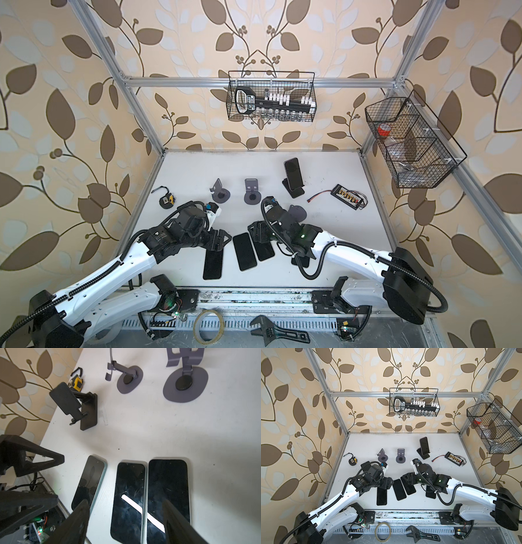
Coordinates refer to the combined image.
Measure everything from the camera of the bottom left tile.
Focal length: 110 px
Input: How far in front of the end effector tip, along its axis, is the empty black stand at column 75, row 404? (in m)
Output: 0.255
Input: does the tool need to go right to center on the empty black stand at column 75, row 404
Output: no
